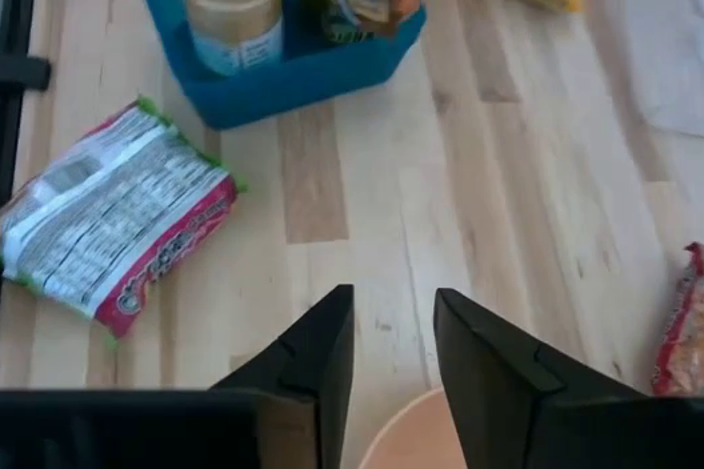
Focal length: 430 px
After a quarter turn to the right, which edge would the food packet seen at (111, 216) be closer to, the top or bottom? top
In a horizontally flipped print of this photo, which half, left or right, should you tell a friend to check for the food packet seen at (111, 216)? right
